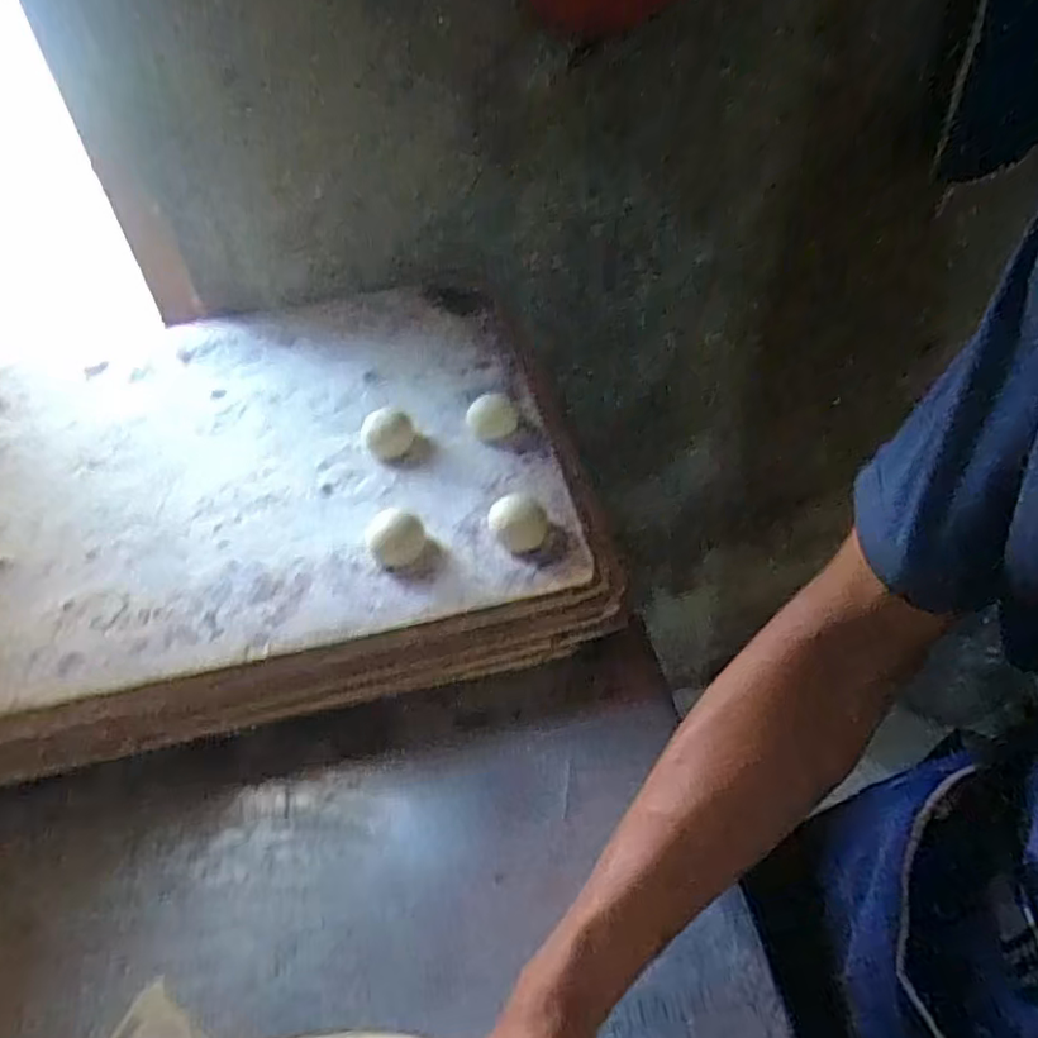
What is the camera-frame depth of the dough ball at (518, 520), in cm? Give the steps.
Edge pixels: (487, 523), (549, 523)
True span across the view ≈ 4.4 cm
Span in the image = 549 − 487 = 62 px
Focal length ≈ 800 px
Depth = focal length × true span / span in the image = 800 × 4.4 / 62 = 56.8 cm
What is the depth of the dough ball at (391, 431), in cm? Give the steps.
Edge pixels: (359, 434), (416, 434)
True span across the view ≈ 4.6 cm
Span in the image = 416 − 359 = 57 px
Depth = focal length × true span / span in the image = 800 × 4.6 / 57 = 64.6 cm
